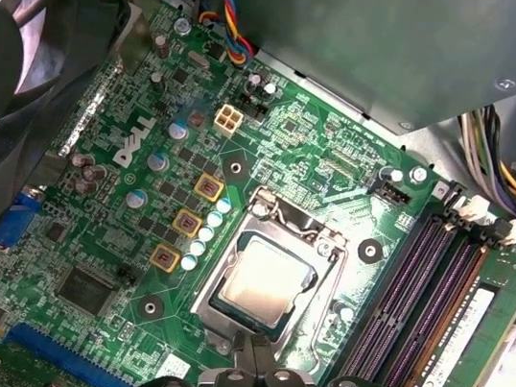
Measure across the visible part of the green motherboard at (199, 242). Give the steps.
True size: about 16.0 cm
Opposite edges: (113, 374), (301, 88)
Size in pixels = sqrt((301 - 113)^2 + (374 - 88)^2) = 342 px
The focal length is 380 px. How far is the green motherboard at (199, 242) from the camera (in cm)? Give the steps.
Distance from the camera = focal length * true size / size in pixels = 380 * 16.0 / 342 = 17.8 cm
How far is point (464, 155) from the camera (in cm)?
19.5
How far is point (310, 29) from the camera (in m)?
0.15
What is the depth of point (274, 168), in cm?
18.1
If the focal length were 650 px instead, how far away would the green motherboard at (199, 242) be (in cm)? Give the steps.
Distance from the camera = focal length * true size / size in pixels = 650 * 16.0 / 342 = 30.4 cm
